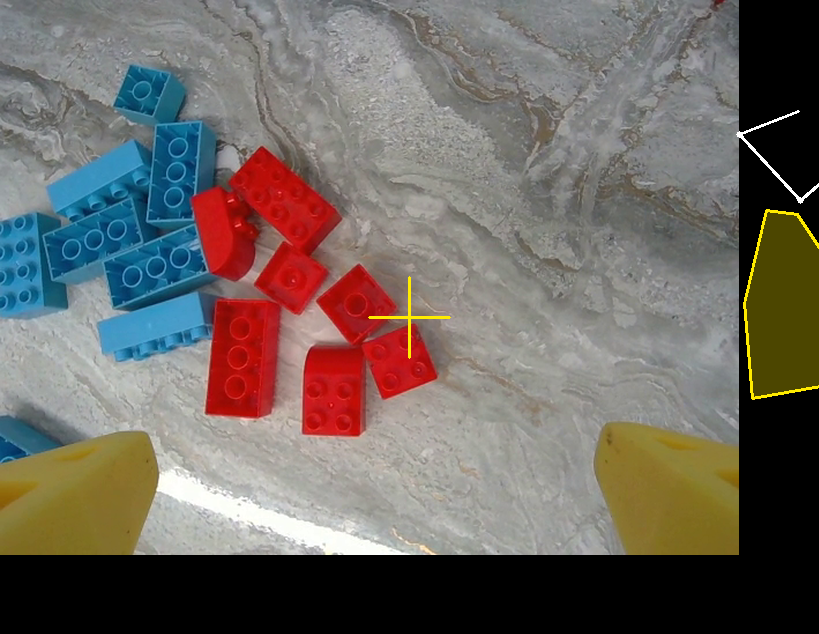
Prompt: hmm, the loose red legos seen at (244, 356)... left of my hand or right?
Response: left

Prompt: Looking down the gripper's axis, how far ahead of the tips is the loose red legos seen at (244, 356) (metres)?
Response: about 0.142 m

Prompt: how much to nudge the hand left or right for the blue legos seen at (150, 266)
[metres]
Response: 0.132 m left

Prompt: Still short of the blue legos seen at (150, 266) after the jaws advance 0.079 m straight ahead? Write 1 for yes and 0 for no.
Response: 1

